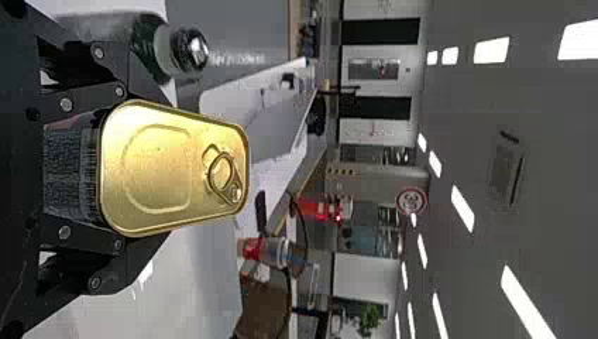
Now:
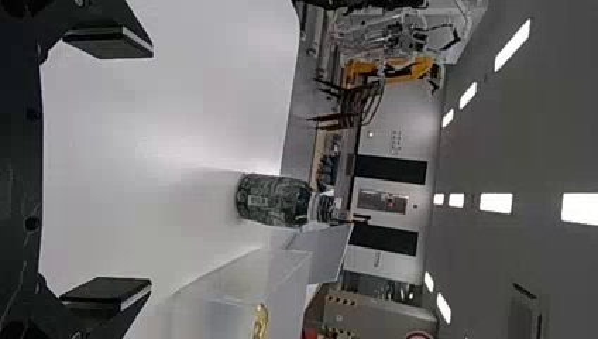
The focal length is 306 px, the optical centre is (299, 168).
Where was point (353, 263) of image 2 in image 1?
[349, 135]
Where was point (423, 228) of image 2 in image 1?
[416, 91]
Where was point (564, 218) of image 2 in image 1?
[561, 56]
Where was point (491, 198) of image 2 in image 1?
[486, 47]
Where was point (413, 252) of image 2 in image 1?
[407, 116]
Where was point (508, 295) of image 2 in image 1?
[494, 143]
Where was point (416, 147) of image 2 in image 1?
[407, 1]
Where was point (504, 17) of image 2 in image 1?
out of view
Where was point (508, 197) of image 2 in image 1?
[504, 42]
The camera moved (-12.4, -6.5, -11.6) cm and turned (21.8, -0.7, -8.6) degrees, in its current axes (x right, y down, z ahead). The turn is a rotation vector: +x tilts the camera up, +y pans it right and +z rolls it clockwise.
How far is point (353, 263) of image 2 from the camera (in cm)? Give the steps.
In image 1: (349, 135)
Lens distortion: small
Without the rotation = (349, 135) rotated by (-21.8, 0.7, 8.6) degrees = (350, 262)
Parallax in x = 350 - 353 = -3 px, too small to triangulate
Depth ≈ 1053.9 cm
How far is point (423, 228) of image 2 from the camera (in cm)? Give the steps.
In image 1: (416, 91)
Lens distortion: small
Without the rotation = (416, 91) rotated by (-21.8, 0.7, 8.6) degrees = (420, 227)
Parallax in x = 420 - 423 = -3 px, too small to triangulate
Depth ≈ 995.8 cm
